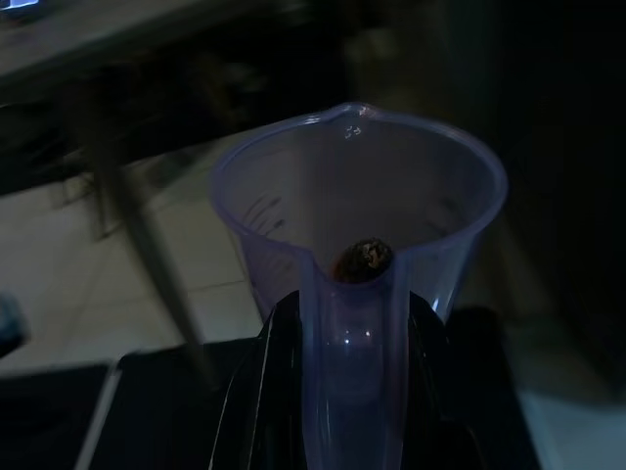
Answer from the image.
Need the farther of the spot at pixel (x=305, y=330) and the spot at pixel (x=450, y=31) from the camera.
=> spot at pixel (x=450, y=31)
Need the farther of the spot at pixel (x=351, y=334) and the spot at pixel (x=583, y=344) from the camera.
=> spot at pixel (x=583, y=344)
Need the farther of the spot at pixel (x=156, y=286) and the spot at pixel (x=387, y=296) from the camera.
=> spot at pixel (x=156, y=286)
how far the spot at pixel (x=351, y=334) from the spot at pixel (x=387, y=296)
(Unit: m)
=> 0.012
Tell me if the spot at pixel (x=553, y=445) is beyond 1.1 m from the camera. Reply YES or NO.
=> NO.
